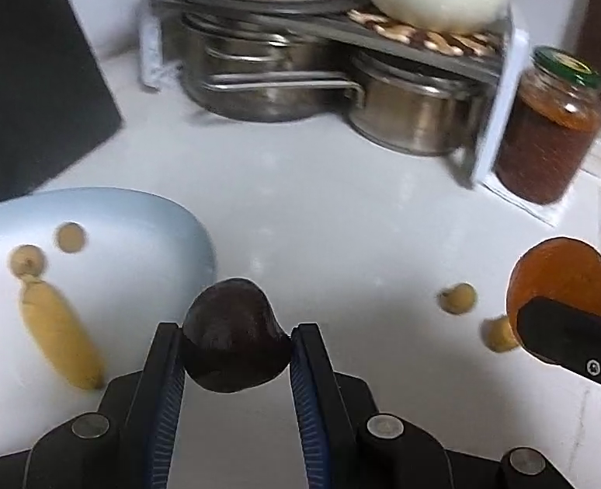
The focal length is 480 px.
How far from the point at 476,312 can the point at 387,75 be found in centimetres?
24.2

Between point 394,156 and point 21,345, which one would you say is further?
point 394,156

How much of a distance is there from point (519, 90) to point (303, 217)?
247 millimetres

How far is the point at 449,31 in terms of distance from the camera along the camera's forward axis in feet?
1.382

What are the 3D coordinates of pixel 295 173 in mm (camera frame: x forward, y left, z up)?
(448, 4, 66)

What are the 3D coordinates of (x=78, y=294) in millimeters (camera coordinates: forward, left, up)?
(304, 152, -36)

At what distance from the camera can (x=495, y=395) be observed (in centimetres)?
28.9

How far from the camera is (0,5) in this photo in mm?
266

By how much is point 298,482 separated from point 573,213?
40.3 cm

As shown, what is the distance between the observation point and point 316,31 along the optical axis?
420 millimetres

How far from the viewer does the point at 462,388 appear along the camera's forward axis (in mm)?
292

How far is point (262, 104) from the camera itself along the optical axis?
0.496 meters

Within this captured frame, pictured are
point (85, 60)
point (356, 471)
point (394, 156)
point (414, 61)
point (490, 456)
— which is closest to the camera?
point (356, 471)

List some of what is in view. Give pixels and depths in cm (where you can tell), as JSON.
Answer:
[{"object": "orange", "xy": [562, 278], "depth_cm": 14.9}, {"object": "pale blue oval plate", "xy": [165, 232], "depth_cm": 34.6}, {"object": "dark purple-brown fruit", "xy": [234, 345], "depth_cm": 11.0}, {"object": "glass jar", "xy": [549, 131]}, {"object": "black knife block", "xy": [17, 69], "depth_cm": 30.9}]

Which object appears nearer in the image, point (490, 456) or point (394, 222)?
point (490, 456)

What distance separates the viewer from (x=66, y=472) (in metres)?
0.060

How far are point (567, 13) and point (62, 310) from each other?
590mm

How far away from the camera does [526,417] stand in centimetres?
27.7
